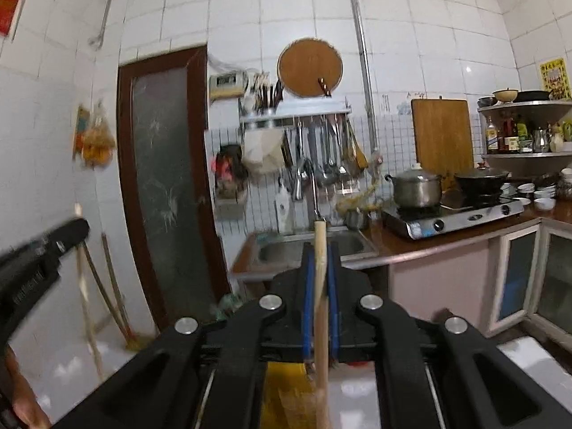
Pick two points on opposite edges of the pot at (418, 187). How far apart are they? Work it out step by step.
Real size ~ 18.8 cm
Edges: (410, 169), (424, 207)
Size in the image = sqrt((424 - 410)**2 + (207 - 169)**2) = 40 px
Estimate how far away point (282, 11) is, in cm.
145.1
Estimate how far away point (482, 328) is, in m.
1.138
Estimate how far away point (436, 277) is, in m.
1.080
